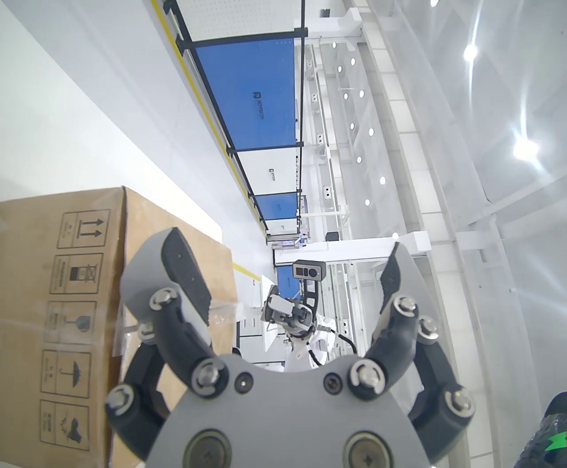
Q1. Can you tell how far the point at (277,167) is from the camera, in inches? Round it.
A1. 142 inches

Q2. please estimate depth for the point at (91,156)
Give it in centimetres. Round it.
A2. 31 centimetres

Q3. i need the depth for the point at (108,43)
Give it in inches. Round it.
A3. 41 inches

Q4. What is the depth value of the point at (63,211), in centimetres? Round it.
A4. 17 centimetres

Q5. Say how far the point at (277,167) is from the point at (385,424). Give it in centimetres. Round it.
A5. 377 centimetres

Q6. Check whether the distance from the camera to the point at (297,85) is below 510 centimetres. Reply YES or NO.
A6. YES

